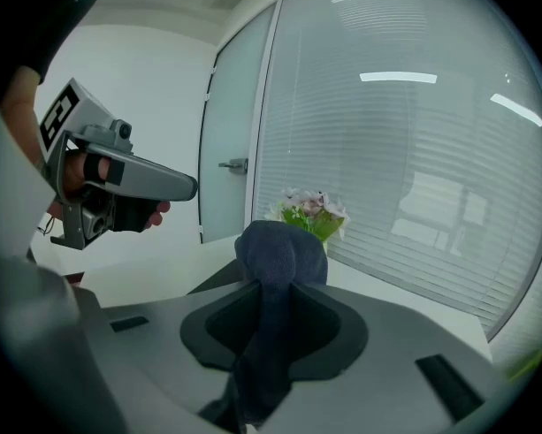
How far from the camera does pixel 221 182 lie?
86.7cm

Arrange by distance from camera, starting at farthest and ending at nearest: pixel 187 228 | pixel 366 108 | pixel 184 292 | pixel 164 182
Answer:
pixel 187 228, pixel 366 108, pixel 184 292, pixel 164 182

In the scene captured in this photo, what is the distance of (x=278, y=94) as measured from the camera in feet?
1.43

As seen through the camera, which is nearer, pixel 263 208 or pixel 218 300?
pixel 218 300

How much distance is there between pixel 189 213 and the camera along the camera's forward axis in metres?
1.27

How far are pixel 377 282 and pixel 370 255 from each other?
74 mm

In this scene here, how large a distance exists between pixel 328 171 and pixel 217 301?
40.6 cm

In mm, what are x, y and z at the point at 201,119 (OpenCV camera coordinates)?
(-681, -935, 1029)

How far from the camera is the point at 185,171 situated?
111.7 cm

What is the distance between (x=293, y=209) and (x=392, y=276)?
0.33m

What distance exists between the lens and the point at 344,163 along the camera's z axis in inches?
12.95

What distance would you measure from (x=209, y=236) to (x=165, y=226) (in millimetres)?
480

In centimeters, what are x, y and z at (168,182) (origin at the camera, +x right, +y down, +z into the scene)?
(-8.5, -2.8, 9.3)

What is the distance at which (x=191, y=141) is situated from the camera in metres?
1.06

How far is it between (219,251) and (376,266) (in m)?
0.44

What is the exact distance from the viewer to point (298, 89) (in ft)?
1.22

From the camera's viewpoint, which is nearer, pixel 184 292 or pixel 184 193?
pixel 184 193

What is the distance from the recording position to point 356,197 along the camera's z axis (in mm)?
321

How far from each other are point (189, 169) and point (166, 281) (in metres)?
1.24

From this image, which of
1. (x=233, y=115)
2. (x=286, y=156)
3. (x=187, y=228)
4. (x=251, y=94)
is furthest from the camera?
(x=187, y=228)

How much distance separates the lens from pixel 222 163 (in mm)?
648

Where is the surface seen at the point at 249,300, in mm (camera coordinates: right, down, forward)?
(-15, 57, 83)

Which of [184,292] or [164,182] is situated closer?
[164,182]
